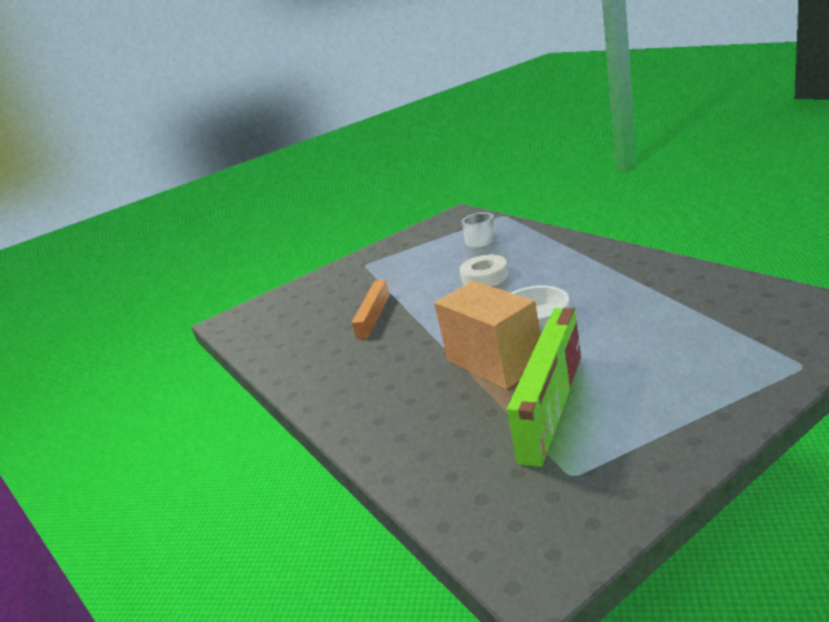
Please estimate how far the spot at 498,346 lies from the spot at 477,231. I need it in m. 0.382
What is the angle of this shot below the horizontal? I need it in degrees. 27
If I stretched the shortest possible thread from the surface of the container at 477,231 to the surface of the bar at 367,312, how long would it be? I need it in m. 0.167
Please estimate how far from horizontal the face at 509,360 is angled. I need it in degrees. 90
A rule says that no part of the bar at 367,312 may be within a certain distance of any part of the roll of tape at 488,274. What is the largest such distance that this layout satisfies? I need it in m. 0.103
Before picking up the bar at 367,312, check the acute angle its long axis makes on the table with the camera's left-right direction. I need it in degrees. 78
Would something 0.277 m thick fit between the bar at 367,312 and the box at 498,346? No.
